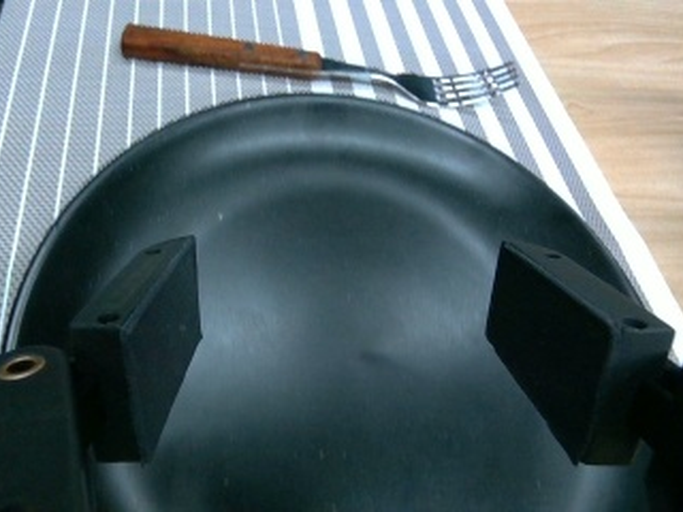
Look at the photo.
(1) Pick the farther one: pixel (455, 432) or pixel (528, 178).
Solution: pixel (528, 178)
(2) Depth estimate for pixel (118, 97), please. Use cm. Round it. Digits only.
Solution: 21
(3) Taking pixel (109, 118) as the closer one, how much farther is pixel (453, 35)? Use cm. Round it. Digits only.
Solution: 9
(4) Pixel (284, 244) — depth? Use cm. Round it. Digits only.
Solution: 18
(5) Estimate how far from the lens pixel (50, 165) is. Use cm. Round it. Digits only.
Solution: 18
